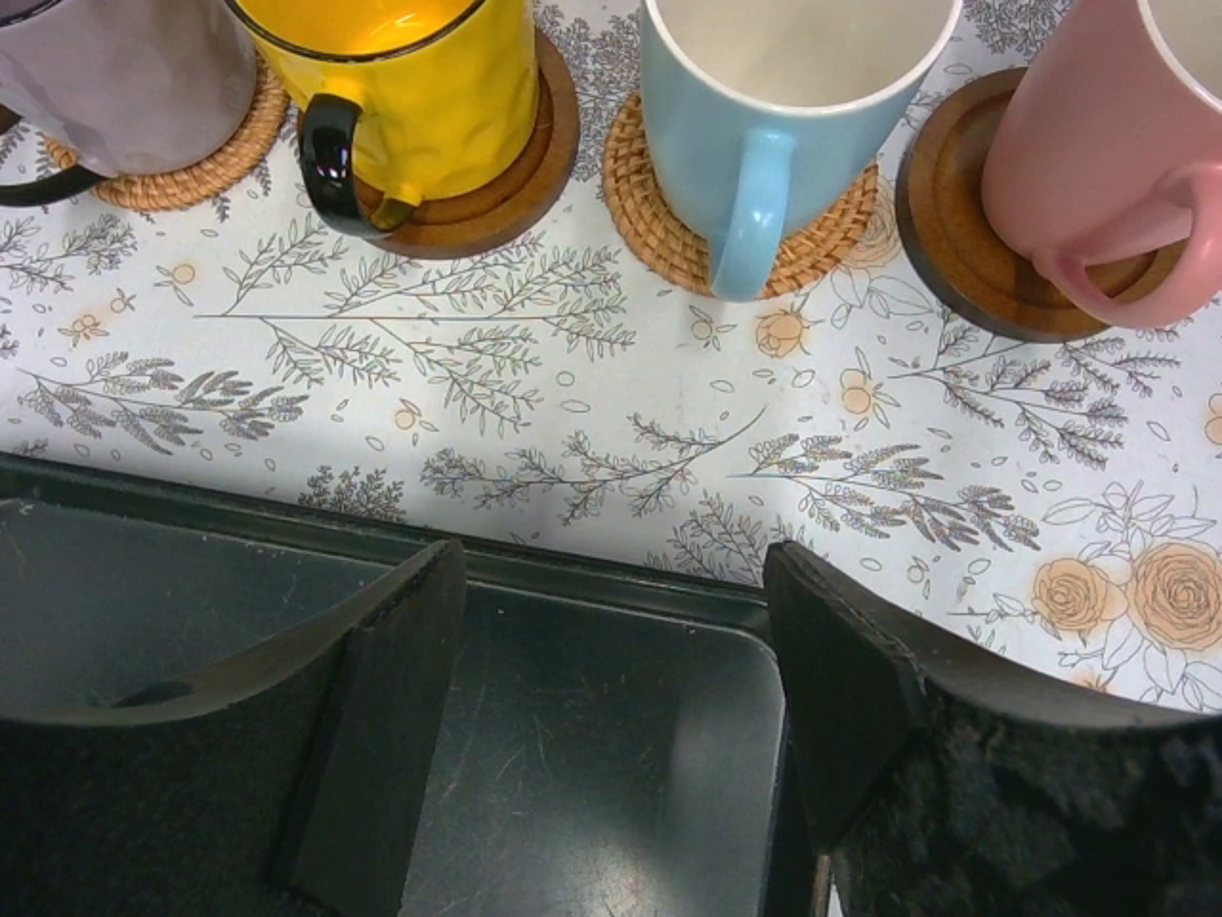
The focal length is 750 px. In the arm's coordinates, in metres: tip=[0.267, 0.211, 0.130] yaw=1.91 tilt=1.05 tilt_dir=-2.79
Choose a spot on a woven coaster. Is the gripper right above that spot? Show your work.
Woven coaster: pixel (659, 239)
Spot straight below the gripper: (623, 578)
Offset right in the image ≈ 0.014 m
Offset up in the image ≈ 0.129 m
Image right, in the arm's axes = (cos(yaw), sin(yaw)) = (cos(1.91), sin(1.91)) = (-0.333, 0.943)
Image up, in the arm's axes = (-sin(yaw), cos(yaw)) = (-0.943, -0.333)
Move = offset right × image right + offset up × image up = 0.014 × (-0.333, 0.943) + 0.129 × (-0.943, -0.333) = (-0.126, -0.030) m
New position = tip + move = (0.267, 0.211) + (-0.126, -0.030) = (0.141, 0.181) m
Length of the move = √((-0.126)² + (-0.030)²) = 0.130 m
Lined up (within 0.02 m)? 0.130 ≥ 0.02, so no
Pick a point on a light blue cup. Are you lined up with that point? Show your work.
Light blue cup: pixel (808, 115)
Spot straight below the gripper: (623, 578)
Offset right in the image ≈ 0.047 m
Offset up in the image ≈ 0.109 m
Image right, in the arm's axes = (cos(yaw), sin(yaw)) = (cos(1.91), sin(1.91)) = (-0.333, 0.943)
Image up, in the arm's axes = (-sin(yaw), cos(yaw)) = (-0.943, -0.333)
Move = offset right × image right + offset up × image up = 0.047 × (-0.333, 0.943) + 0.109 × (-0.943, -0.333) = (-0.118, 0.008) m
New position = tip + move = (0.267, 0.211) + (-0.118, 0.008) = (0.149, 0.219) m
Length of the move = √((-0.118)² + 0.008²) = 0.118 m
Lined up (within 0.02 m)? 0.118 ≥ 0.02, so no
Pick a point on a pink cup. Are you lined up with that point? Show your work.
Pink cup: pixel (1104, 157)
Spot straight below the gripper: (623, 578)
Offset right in the image ≈ 0.139 m
Offset up in the image ≈ 0.117 m
Image right, in the arm's axes = (cos(yaw), sin(yaw)) = (cos(1.91), sin(1.91)) = (-0.333, 0.943)
Image up, in the arm's axes = (-sin(yaw), cos(yaw)) = (-0.943, -0.333)
Move = offset right × image right + offset up × image up = 0.139 × (-0.333, 0.943) + 0.117 × (-0.943, -0.333) = (-0.157, 0.092) m
New position = tip + move = (0.267, 0.211) + (-0.157, 0.092) = (0.110, 0.303) m
Length of the move = √((-0.157)² + 0.092²) = 0.182 m
Lined up (within 0.02 m)? 0.182 ≥ 0.02, so no
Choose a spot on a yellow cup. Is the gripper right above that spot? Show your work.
Yellow cup: pixel (413, 90)
Spot straight below the gripper: (623, 578)
Offset right in the image ≈ -0.059 m
Offset up in the image ≈ 0.136 m
Image right, in the arm's axes = (cos(yaw), sin(yaw)) = (cos(1.91), sin(1.91)) = (-0.333, 0.943)
Image up, in the arm's axes = (-sin(yaw), cos(yaw)) = (-0.943, -0.333)
Move = offset right × image right + offset up × image up = -0.059 × (-0.333, 0.943) + 0.136 × (-0.943, -0.333) = (-0.109, -0.101) m
New position = tip + move = (0.267, 0.211) + (-0.109, -0.101) = (0.158, 0.110) m
Length of the move = √((-0.109)² + (-0.101)²) = 0.149 m
Lined up (within 0.02 m)? 0.149 ≥ 0.02, so no
